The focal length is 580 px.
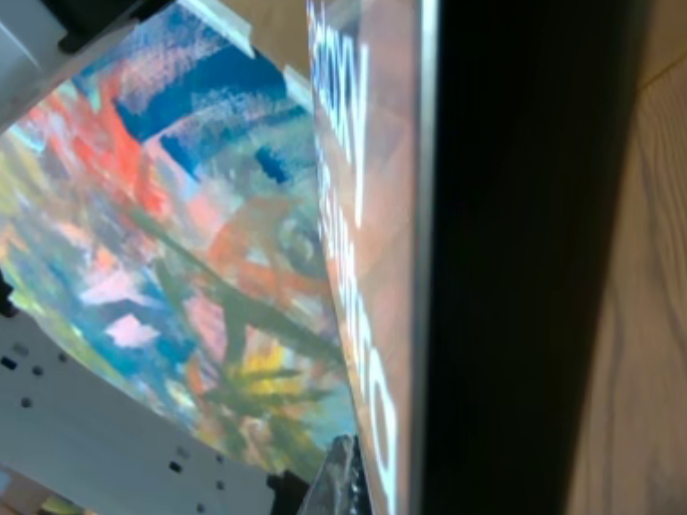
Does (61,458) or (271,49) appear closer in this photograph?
(61,458)

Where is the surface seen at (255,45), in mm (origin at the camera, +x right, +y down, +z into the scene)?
(-116, -282, 782)

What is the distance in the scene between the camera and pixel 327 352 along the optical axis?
119.7cm

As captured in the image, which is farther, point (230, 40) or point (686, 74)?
point (230, 40)

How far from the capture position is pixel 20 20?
0.181 meters

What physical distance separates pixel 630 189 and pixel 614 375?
0.724 feet

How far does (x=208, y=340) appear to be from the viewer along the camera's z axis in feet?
4.226

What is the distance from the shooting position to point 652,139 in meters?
0.578

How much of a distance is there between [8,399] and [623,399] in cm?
38.5

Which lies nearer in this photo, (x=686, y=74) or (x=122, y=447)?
(x=122, y=447)

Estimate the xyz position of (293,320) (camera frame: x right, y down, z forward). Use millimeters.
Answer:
(-98, 124, 1158)

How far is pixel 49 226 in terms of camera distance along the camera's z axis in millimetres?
1182

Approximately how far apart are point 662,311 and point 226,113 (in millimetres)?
667

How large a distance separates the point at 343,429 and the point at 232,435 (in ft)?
1.160

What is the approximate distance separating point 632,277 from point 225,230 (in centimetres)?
73.0

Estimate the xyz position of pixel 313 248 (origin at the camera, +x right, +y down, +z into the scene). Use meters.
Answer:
(-0.051, -0.015, 1.016)

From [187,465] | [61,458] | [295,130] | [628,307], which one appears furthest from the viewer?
[295,130]

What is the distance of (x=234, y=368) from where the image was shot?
133.7cm

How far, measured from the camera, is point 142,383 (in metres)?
1.498

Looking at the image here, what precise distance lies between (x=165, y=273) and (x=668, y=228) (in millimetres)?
940

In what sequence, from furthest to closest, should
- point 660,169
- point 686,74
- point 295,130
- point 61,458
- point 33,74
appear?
point 295,130, point 686,74, point 660,169, point 61,458, point 33,74

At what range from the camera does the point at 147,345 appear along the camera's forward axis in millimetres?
1373

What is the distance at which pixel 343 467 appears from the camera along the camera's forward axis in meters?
0.082
